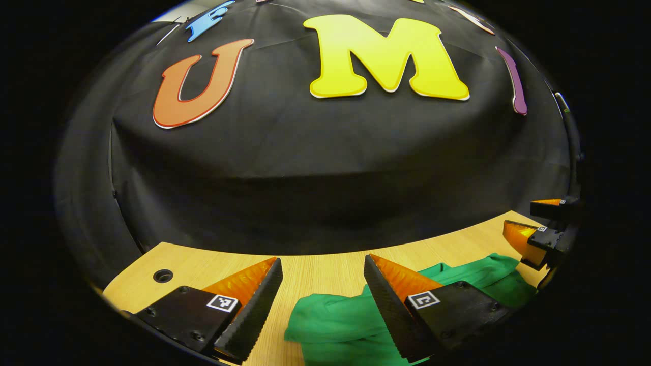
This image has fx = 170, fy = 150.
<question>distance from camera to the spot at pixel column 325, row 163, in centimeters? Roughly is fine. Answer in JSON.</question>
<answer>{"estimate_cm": 28}</answer>
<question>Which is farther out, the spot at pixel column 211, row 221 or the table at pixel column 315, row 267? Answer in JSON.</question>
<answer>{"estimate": "spot at pixel column 211, row 221"}</answer>
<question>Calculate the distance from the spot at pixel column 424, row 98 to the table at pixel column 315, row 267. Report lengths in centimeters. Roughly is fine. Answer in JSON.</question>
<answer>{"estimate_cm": 43}</answer>
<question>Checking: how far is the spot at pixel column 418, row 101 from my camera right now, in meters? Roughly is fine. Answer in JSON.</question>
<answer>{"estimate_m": 0.24}</answer>
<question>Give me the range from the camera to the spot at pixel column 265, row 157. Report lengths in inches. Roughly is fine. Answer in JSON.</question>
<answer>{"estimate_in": 11}</answer>
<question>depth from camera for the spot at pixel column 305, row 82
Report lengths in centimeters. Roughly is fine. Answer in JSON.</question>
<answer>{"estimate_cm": 26}</answer>
